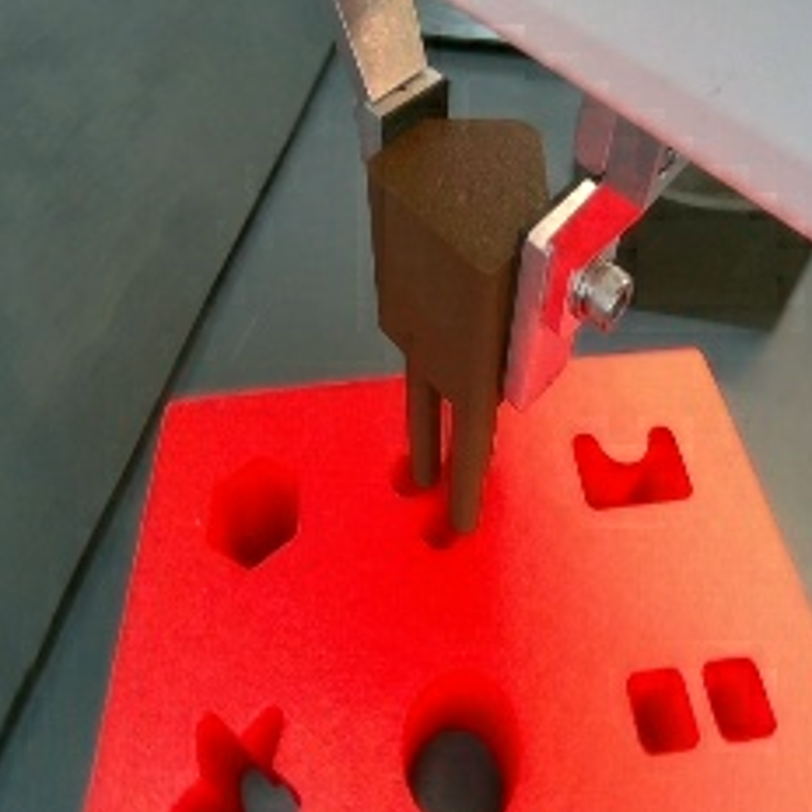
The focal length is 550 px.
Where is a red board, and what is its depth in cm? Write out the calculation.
Pixel: (645, 659)
Edge pixels: (127, 609), (806, 609)
Size in the image = 806 - 127 = 679 px
True size: about 22.8 cm
Depth = focal length * true size / size in the image = 550 * 22.8 / 679 = 18.5 cm
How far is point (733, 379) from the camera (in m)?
0.298
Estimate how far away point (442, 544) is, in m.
0.206
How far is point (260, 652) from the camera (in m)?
0.176
